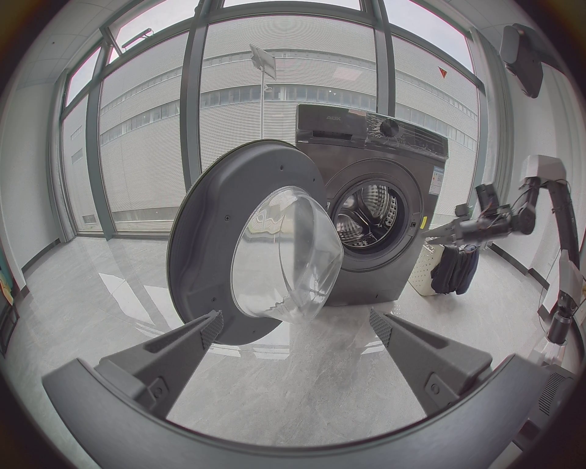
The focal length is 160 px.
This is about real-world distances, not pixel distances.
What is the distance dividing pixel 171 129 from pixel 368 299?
6.060 feet

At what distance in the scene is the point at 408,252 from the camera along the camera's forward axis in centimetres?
60.2

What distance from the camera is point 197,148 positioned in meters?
1.051

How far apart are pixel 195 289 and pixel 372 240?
0.714m

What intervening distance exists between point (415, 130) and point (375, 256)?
1.633 ft

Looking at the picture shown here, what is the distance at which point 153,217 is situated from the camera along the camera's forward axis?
1299mm

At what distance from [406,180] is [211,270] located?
0.628 metres

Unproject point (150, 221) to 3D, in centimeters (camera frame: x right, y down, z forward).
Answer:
(-148.2, -13.3, 131.7)

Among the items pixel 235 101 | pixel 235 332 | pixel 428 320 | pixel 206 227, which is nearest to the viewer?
pixel 206 227

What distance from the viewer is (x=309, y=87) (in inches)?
35.24

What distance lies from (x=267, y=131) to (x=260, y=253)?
1129mm

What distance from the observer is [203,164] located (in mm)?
1130

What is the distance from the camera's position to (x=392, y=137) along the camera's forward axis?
0.403 meters

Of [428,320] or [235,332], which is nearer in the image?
[235,332]

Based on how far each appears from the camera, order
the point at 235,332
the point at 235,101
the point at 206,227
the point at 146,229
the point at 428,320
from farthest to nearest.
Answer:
1. the point at 146,229
2. the point at 235,101
3. the point at 428,320
4. the point at 235,332
5. the point at 206,227

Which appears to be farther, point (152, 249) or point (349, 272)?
point (152, 249)

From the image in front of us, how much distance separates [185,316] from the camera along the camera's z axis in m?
0.186

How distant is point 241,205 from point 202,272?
0.104 m

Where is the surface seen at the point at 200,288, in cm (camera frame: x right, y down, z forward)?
(-12.3, 7.3, 18.9)

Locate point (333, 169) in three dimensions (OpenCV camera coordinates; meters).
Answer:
(0.127, -0.204, 0.468)

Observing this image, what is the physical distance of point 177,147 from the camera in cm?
103.7

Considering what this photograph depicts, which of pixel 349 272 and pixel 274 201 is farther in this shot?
pixel 349 272

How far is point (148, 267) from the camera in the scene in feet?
3.074
